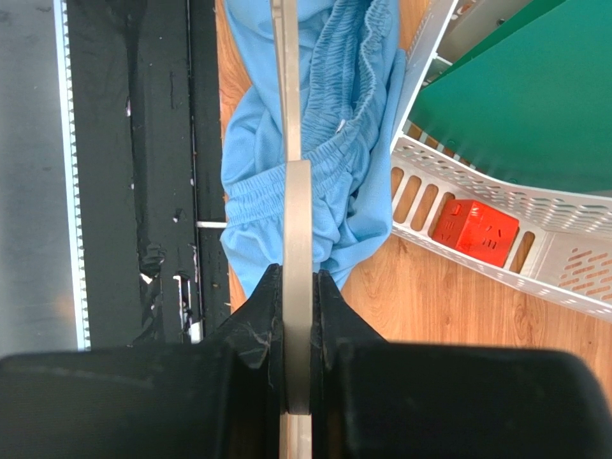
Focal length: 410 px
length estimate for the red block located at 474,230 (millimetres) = 83
